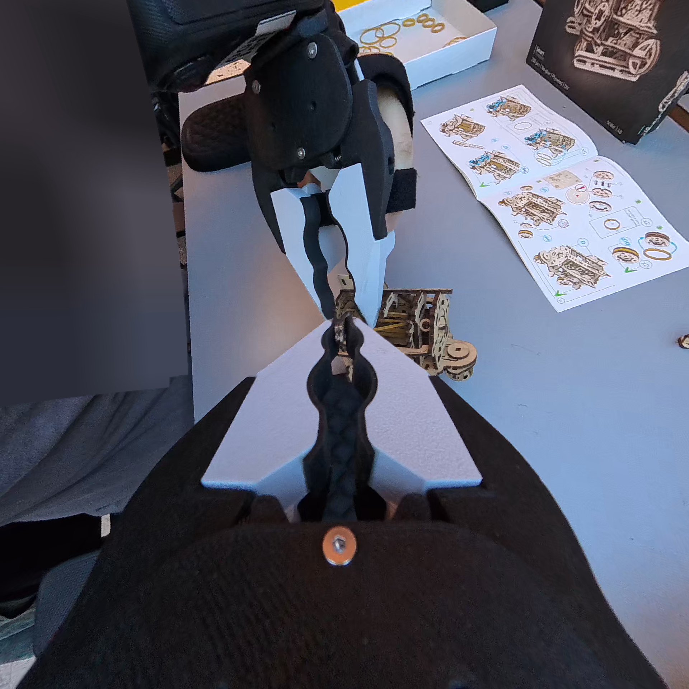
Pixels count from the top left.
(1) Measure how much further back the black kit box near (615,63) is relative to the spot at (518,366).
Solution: Seen from the camera, the black kit box near (615,63) lies further off than the spot at (518,366) by about 4.9 cm.
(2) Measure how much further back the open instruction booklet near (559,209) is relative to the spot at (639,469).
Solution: Seen from the camera, the open instruction booklet near (559,209) lies further off than the spot at (639,469) by about 8.4 cm.
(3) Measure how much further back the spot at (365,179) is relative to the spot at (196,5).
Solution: Seen from the camera, the spot at (365,179) lies further off than the spot at (196,5) by about 6.5 cm.
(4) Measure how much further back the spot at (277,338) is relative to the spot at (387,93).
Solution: Seen from the camera, the spot at (277,338) lies further off than the spot at (387,93) by about 11.9 cm.
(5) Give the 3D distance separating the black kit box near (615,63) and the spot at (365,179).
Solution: The direct distance between the black kit box near (615,63) and the spot at (365,179) works out to 36.7 cm.
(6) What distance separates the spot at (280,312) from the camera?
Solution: The camera is separated from the spot at (280,312) by 30.4 cm.
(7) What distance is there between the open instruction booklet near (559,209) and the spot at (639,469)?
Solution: As the crow flies, the open instruction booklet near (559,209) to the spot at (639,469) is 24.6 cm.
